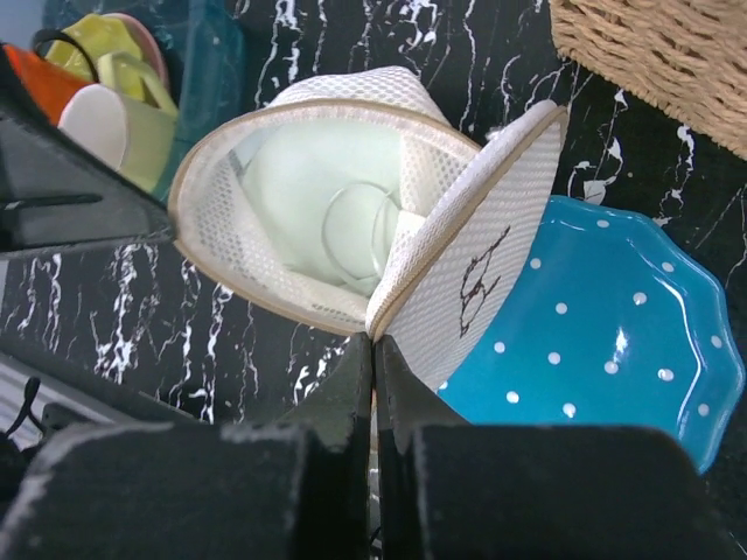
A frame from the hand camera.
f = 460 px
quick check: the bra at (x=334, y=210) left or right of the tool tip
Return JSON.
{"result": "left"}
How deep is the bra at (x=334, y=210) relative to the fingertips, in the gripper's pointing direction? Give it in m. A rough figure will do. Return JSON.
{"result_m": 0.14}
